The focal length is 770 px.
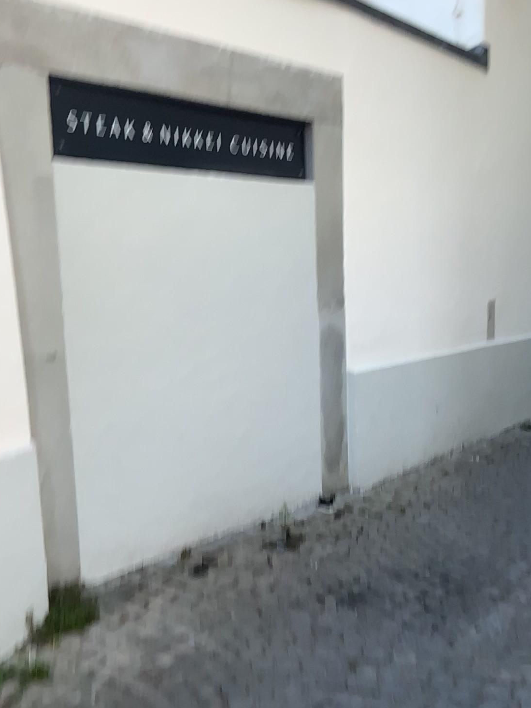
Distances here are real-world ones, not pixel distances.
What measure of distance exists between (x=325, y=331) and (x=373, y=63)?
148 cm

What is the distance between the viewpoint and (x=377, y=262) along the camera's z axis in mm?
4232

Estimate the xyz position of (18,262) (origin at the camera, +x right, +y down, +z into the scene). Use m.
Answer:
(-0.82, -0.30, 2.57)

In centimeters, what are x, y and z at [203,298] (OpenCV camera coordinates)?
(-27, -24, 331)

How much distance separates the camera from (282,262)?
3.69m

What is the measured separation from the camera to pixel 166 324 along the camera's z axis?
10.4 feet

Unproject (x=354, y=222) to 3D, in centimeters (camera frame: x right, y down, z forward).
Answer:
(47, -69, 404)

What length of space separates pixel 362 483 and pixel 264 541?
42.7 inches

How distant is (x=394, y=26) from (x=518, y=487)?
2.61 meters

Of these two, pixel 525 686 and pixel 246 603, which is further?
pixel 246 603

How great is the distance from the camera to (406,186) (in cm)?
445

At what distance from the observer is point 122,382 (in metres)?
3.02

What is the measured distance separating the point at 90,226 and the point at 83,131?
13.4 inches

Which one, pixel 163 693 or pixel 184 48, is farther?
pixel 184 48

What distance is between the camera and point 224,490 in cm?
348

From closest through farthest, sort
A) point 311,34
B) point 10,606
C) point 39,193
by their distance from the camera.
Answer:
1. point 10,606
2. point 39,193
3. point 311,34

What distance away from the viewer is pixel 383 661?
2.35 metres

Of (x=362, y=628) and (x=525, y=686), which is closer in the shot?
(x=525, y=686)

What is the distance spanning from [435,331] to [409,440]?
73 centimetres

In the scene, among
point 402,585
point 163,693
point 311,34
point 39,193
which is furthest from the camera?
point 311,34

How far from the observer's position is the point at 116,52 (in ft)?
9.53

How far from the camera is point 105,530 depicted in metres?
3.00

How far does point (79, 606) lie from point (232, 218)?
1.72 meters
